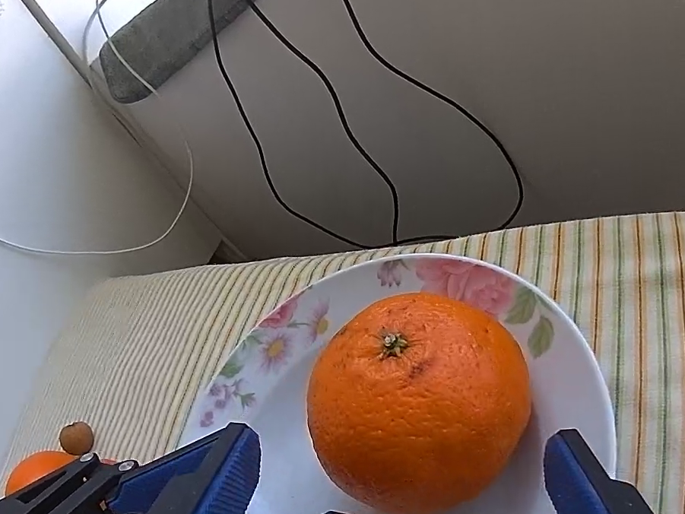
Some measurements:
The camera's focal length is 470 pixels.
When passing the brown nut near (76, 440) over to the large orange near (418, 395), does the object travel rightward in the photo?
=> Yes.
If a vertical line swept across the image from left to right, which would it hit last: the large orange near (418, 395) or the brown nut near (76, 440)?
=> The large orange.
In 'the brown nut near (76, 440) is ___ the camera than the large orange near (418, 395)', which phrase, closer to or farther from, would make the sentence wrong?
=> Closer to.
